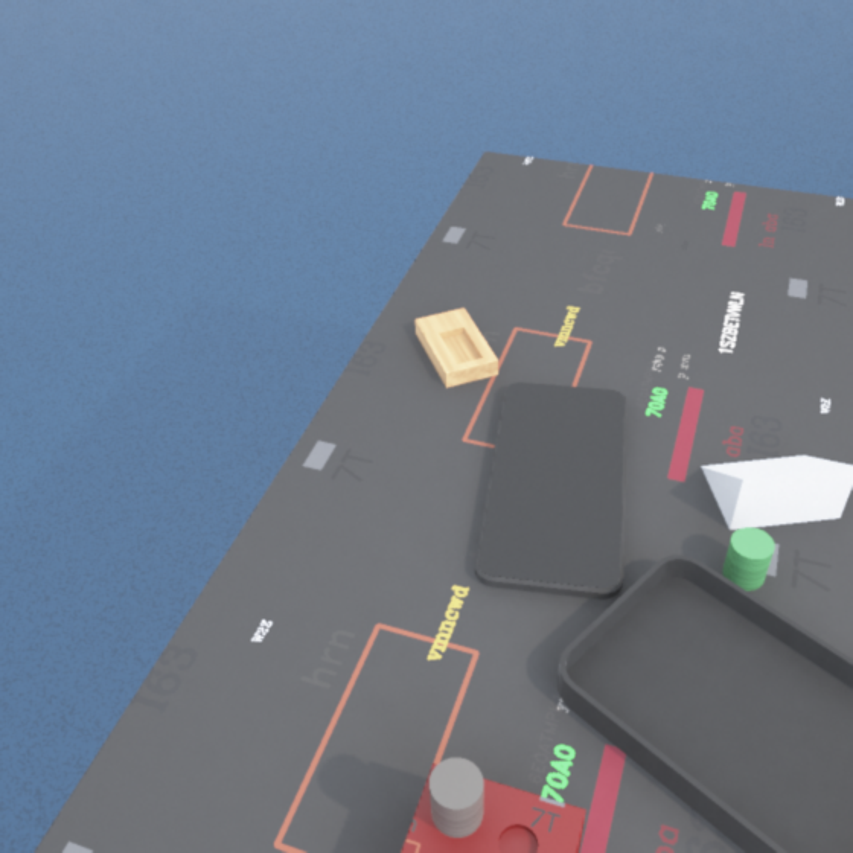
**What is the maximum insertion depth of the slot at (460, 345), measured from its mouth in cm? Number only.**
0.5

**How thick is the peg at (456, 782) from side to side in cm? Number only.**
2.1

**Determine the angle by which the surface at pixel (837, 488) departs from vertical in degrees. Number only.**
0

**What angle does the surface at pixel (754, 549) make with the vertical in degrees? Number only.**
90

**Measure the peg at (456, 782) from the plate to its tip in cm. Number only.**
2.4

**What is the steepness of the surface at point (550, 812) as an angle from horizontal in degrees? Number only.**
0

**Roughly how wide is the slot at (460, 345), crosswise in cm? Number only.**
1.8

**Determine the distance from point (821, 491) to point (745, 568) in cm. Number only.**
6.8

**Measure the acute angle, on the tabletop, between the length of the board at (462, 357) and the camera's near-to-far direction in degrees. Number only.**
17

